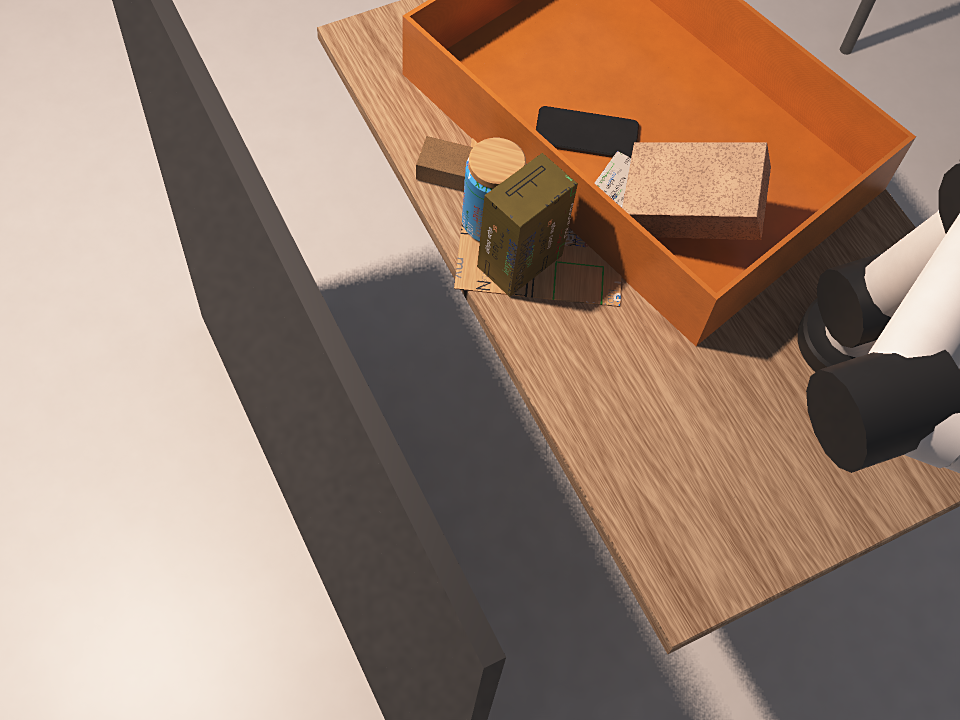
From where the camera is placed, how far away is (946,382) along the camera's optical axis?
1123 mm

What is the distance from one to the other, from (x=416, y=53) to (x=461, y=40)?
0.429 feet

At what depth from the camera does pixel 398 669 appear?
1537 mm

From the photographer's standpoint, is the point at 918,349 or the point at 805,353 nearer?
the point at 918,349

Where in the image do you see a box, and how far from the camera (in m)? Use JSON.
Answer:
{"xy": [443, 163], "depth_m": 1.684}

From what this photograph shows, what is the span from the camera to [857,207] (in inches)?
67.26

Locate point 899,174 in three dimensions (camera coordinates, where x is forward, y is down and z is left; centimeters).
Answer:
(263.6, -40.1, -90.6)

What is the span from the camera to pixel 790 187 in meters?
1.743

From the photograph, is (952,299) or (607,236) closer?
(952,299)

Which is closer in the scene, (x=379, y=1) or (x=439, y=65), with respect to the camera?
(x=439, y=65)

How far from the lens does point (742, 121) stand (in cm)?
179.5

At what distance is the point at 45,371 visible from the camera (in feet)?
7.536

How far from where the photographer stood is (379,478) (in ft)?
3.533

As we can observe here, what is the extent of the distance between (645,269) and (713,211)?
4.49 inches

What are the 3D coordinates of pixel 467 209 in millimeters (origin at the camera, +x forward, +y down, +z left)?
(1625, -200, 17)

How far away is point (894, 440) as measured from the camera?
1118 mm

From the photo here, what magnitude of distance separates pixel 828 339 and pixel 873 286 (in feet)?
0.503

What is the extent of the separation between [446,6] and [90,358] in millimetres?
1027
